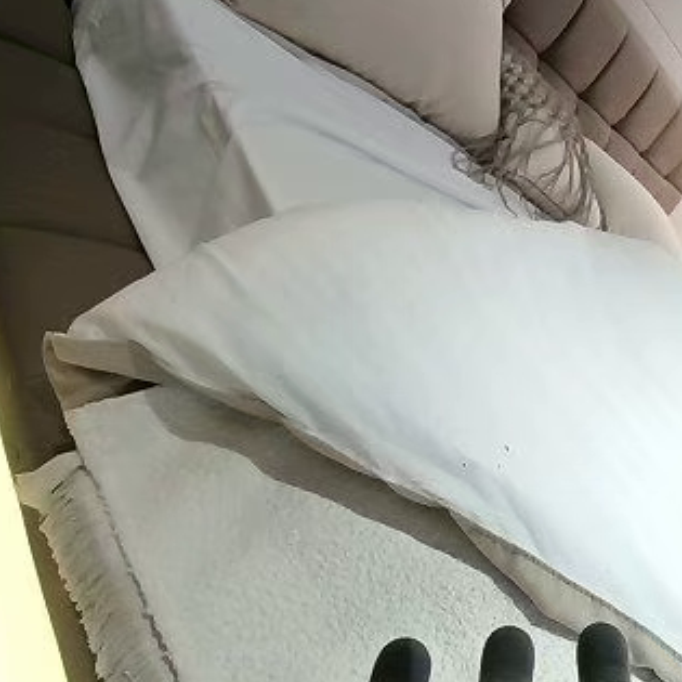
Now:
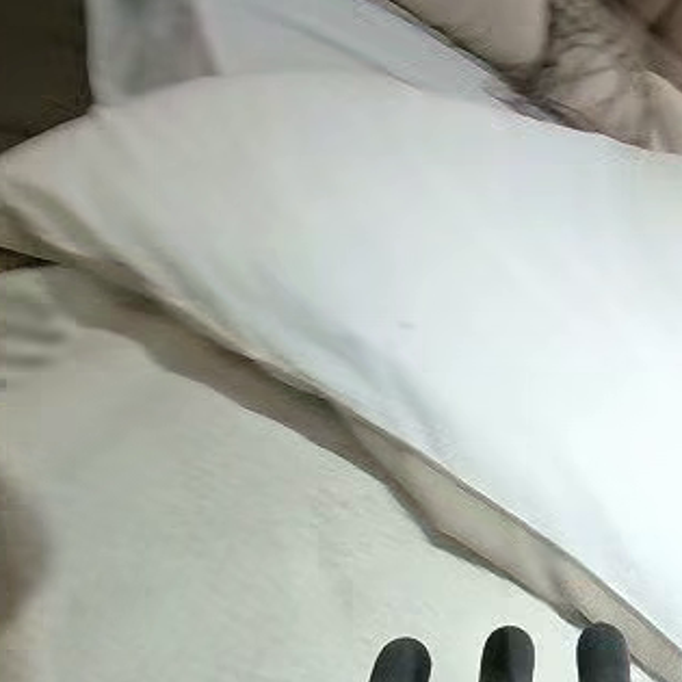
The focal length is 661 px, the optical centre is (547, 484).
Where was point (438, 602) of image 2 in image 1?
[552, 674]
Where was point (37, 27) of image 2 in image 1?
[45, 113]
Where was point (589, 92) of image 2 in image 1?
[540, 163]
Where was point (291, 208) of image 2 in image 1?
[387, 340]
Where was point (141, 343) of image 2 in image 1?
[256, 456]
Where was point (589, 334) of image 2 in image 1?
[616, 428]
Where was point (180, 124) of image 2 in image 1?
[276, 260]
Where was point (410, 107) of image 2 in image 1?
[446, 226]
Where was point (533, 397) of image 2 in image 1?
[597, 495]
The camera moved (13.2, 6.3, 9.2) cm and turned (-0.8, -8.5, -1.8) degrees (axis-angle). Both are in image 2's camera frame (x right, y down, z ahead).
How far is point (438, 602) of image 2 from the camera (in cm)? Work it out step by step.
Match in image 1: (552, 674)
Lens distortion: small
Corrected for the turn = (552, 674) rotated by (0.8, 8.5, 1.8) degrees = (645, 668)
Shift in x = 645 - 438 = 207 px
Pixels from centre = 645 - 547 = 98 px
Depth = (focal length * move right - pixels from centre * move ahead) / shift = (661 * 13.2 - 98 * 9.2) / 207 = (8725.2 - 901.6) / 207 = 7823.6 / 207 = 37.8 cm
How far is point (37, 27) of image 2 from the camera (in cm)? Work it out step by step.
Match in image 1: (45, 113)
Lens distortion: small
Corrected for the turn = (45, 113) rotated by (0.8, 8.5, 1.8) degrees = (192, 123)
Shift in x = 192 - 37 = 155 px
Pixels from centre = 192 - 547 = -355 px
Depth = (focal length * move right - pixels from centre * move ahead) / shift = (661 * 13.2 - (-355) * 9.2) / 155 = (8725.2 - (-3266)) / 155 = 11991.2 / 155 = 77.4 cm
